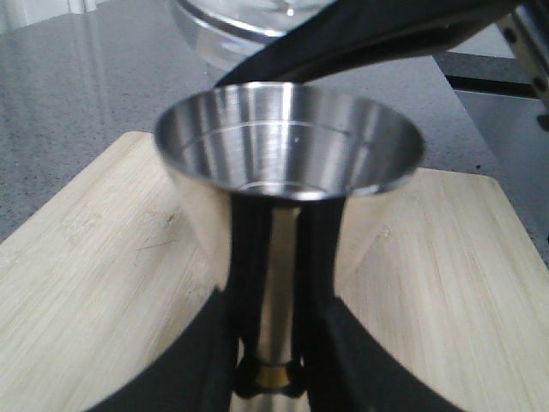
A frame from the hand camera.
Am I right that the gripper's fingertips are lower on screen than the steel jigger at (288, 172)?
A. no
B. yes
B
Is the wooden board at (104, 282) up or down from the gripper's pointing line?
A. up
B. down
B
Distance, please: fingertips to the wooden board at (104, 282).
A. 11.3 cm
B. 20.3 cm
A
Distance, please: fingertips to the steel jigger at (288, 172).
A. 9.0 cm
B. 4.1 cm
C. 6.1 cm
B
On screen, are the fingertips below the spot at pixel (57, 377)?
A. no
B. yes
A
